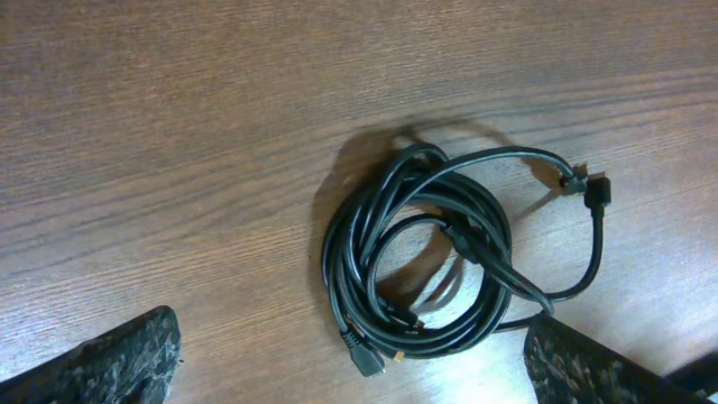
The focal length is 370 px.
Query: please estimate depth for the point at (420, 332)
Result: around 0.219 m
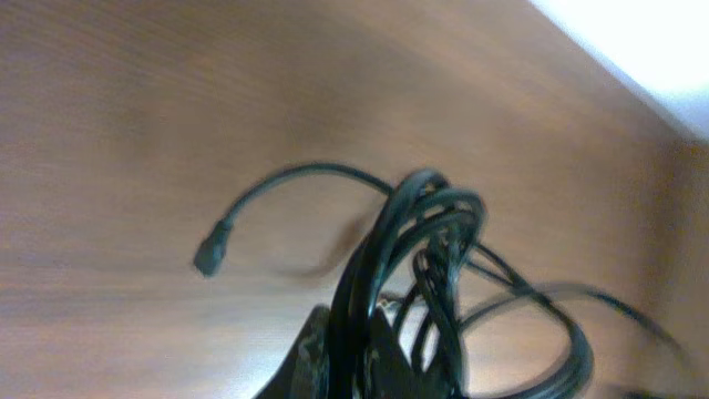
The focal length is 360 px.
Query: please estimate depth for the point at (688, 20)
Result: around 0.437 m
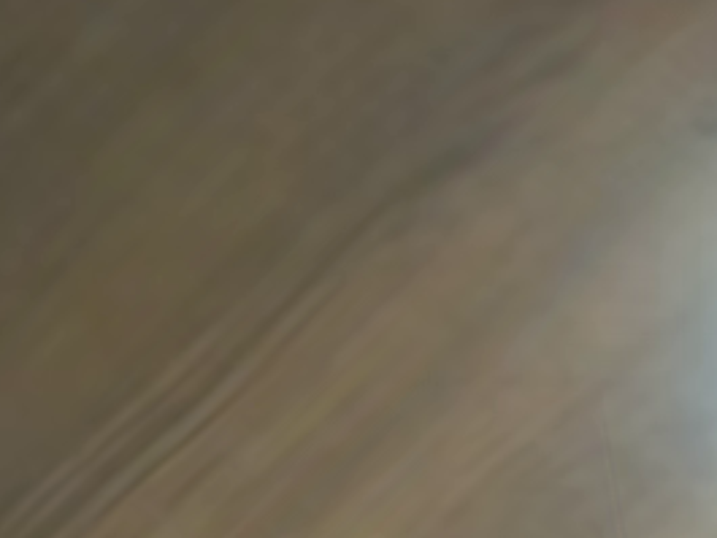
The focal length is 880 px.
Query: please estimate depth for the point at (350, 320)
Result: around 0.358 m
